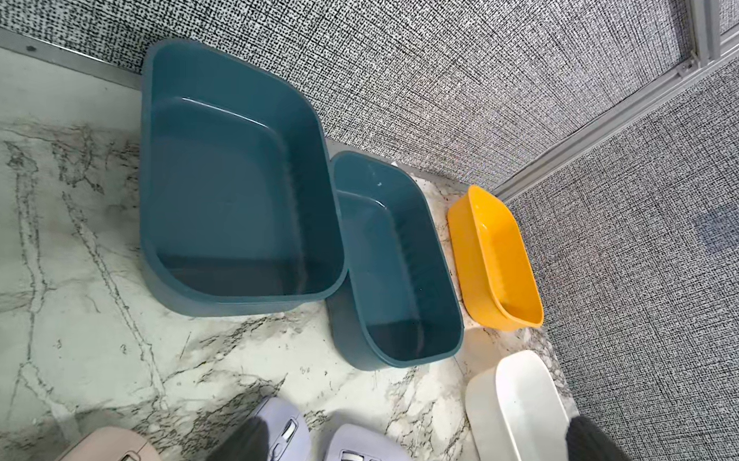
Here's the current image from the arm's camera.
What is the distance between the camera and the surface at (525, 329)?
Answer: About 64.5 cm
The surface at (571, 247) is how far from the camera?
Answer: About 73.3 cm
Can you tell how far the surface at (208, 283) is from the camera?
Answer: About 32.1 cm
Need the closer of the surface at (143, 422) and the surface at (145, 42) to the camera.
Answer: The surface at (143, 422)
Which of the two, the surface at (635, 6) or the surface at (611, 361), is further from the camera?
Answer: The surface at (611, 361)
